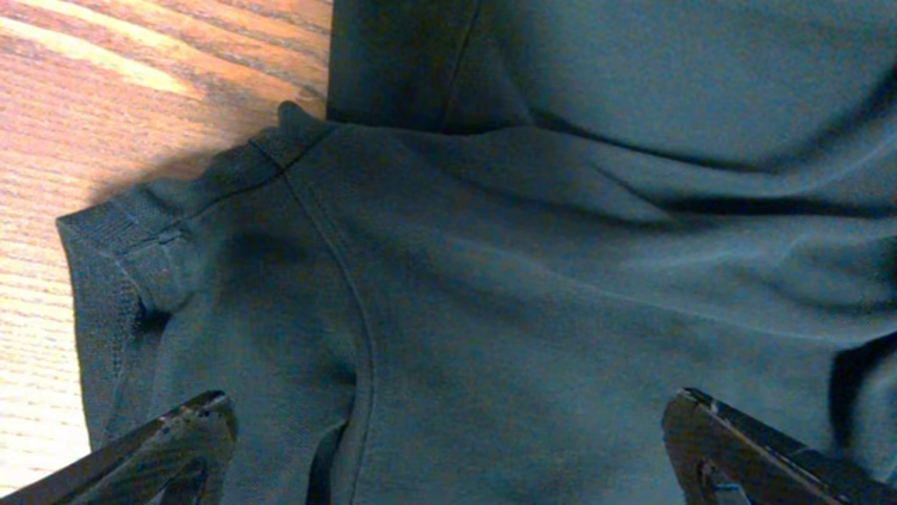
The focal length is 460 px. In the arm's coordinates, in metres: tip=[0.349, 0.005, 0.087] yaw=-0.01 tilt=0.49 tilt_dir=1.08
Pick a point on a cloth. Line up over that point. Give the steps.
Cloth: pixel (568, 230)
Spot straight below the gripper: (393, 326)
Error right in the image: about 0.077 m
Error up in the image: about 0.042 m
Image right, in the arm's axes = (cos(yaw), sin(yaw)) = (cos(-0.01), sin(-0.01)) = (1.000, -0.010)
Image up, in the arm's axes = (-sin(yaw), cos(yaw)) = (0.010, 1.000)
Move = error right * image right + error up * image up = 0.077 * (1.000, -0.010) + 0.042 * (0.010, 1.000) = (0.077, 0.041) m
Goal = tip + move = (0.349, 0.005) + (0.077, 0.041) = (0.426, 0.046) m
Distance to move = sqrt(0.077^2 + 0.041^2) = 0.087 m
Lined up before the move (within 0.02 m)? 0.087 >= 0.02, so no
